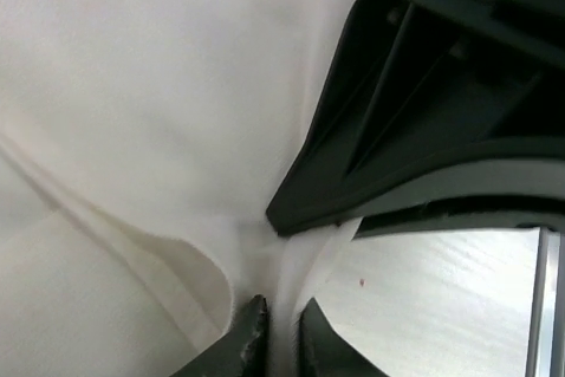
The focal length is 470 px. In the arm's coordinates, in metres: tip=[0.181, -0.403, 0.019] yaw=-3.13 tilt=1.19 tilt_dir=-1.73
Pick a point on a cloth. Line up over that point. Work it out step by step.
Cloth: pixel (105, 116)
Where the gripper would land: (279, 305)
Offset right in the picture ≈ -0.057 m
Offset up in the picture ≈ 0.061 m
Picture right, in the arm's axes = (cos(yaw), sin(yaw)) = (cos(-3.13), sin(-3.13)) = (-1.000, -0.012)
Picture up, in the arm's axes = (-sin(yaw), cos(yaw)) = (0.012, -1.000)
Move = offset right × picture right + offset up × picture up = -0.057 × (-1.000, -0.012) + 0.061 × (0.012, -1.000) = (0.058, -0.060) m
Target = tip + move = (0.181, -0.403) + (0.058, -0.060) = (0.239, -0.463) m
Distance to move = √(0.058² + (-0.060)²) = 0.083 m
Lined up to begin with (within 0.02 m)? 0.083 ≥ 0.02, so no
